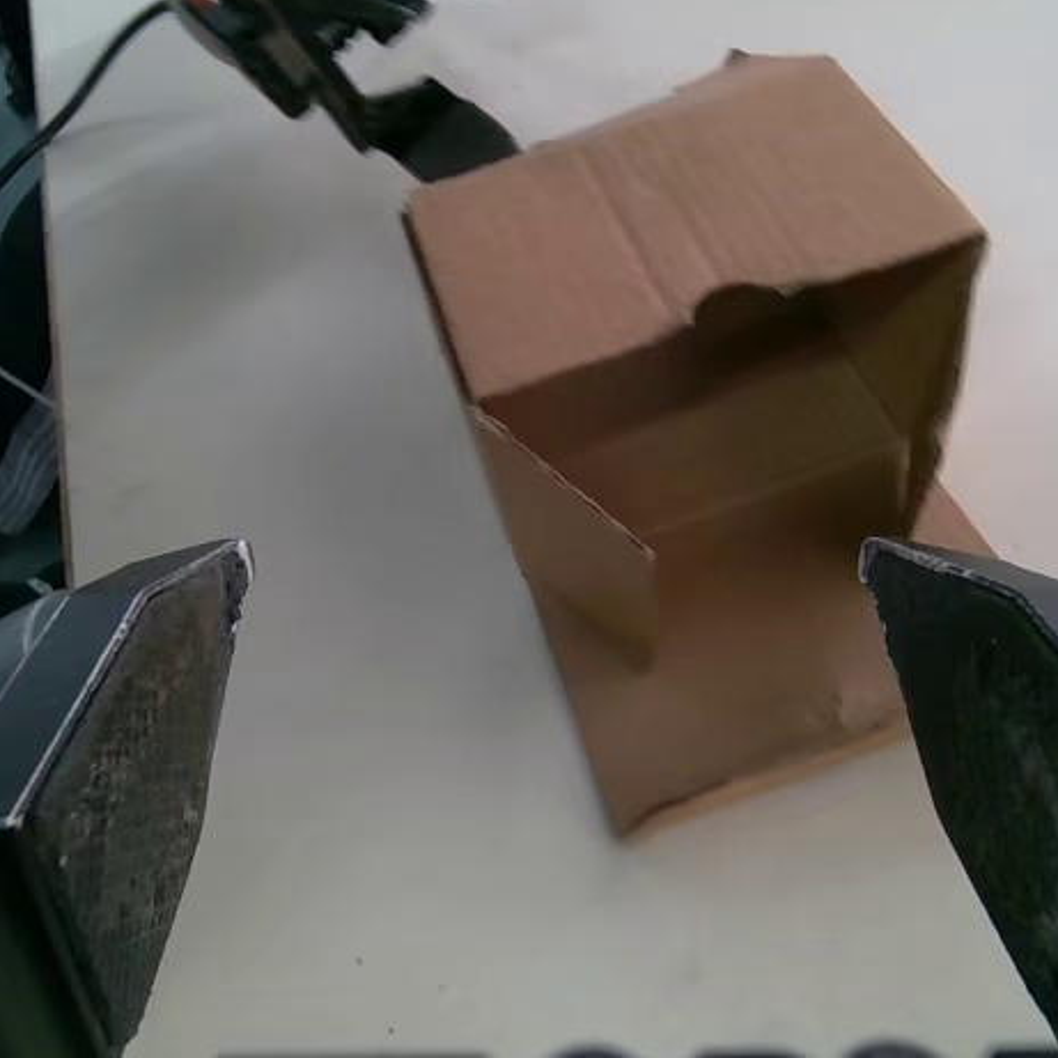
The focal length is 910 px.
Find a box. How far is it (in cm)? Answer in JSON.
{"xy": [703, 299], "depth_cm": 16.9}
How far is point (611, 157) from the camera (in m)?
0.20
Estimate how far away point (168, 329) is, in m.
0.30
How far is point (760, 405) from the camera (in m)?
0.21
